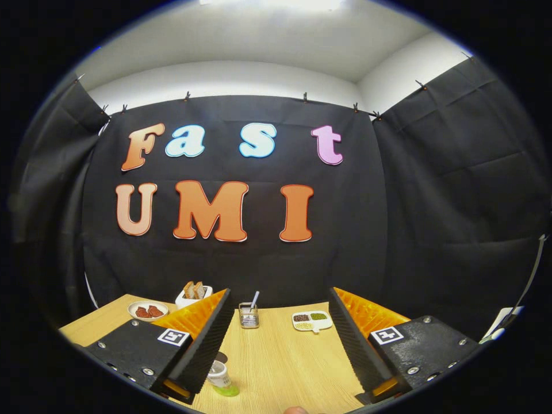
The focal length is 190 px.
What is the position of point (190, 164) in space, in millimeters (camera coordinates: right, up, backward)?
(-437, 249, -870)

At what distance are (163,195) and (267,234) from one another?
0.56 metres

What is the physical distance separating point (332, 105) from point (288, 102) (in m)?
0.29

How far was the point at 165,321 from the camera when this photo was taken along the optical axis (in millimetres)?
79

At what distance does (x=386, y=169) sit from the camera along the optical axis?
1.00 metres

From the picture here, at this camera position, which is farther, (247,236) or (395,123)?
(395,123)

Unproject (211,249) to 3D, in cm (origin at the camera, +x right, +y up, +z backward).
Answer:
(-29.0, -21.8, -79.5)

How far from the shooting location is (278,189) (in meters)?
0.88

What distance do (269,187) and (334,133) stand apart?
55.8 cm

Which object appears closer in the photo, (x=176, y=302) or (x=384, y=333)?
(x=384, y=333)

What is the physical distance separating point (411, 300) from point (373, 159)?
3.076 ft

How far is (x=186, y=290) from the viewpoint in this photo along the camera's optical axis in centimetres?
56.0

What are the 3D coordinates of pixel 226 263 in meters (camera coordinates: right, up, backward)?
(-0.222, -0.285, -0.790)

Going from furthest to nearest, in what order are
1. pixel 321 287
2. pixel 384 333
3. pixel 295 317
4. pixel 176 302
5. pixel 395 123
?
pixel 395 123 > pixel 321 287 > pixel 295 317 > pixel 176 302 > pixel 384 333

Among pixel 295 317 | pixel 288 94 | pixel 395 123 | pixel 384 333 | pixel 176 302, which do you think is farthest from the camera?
pixel 288 94

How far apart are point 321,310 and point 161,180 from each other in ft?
3.45

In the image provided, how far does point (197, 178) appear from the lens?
85.6cm

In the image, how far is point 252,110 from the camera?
38.26 inches

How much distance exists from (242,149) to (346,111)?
0.77 metres

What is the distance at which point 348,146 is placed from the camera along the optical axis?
38.91 inches

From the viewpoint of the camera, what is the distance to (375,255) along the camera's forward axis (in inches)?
34.07

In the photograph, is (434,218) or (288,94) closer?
(434,218)

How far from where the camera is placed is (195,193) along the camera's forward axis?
2.729 feet
